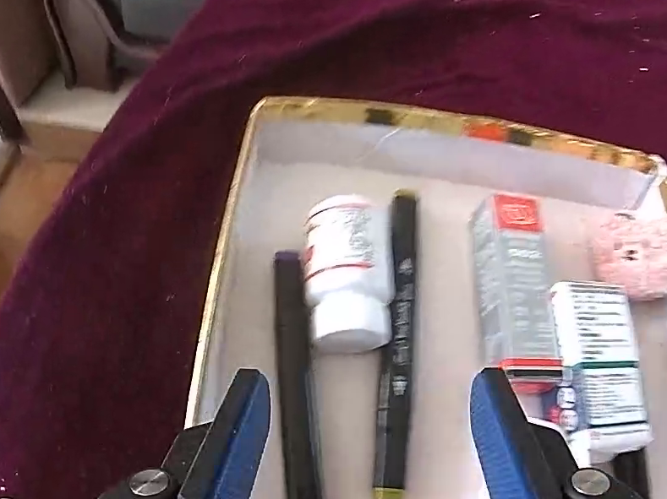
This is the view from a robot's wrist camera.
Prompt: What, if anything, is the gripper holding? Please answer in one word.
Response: Nothing

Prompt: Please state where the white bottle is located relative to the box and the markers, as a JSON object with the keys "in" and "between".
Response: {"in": "open white box with a gold edge", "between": "two black markers"}

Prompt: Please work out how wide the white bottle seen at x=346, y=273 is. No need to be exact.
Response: 35 mm

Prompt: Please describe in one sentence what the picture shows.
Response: A gripper is positioned over an open, gold-edged white box on dark purple fabric, which contains black markers, a white bottle, small cartons and a fuzzy pink object.

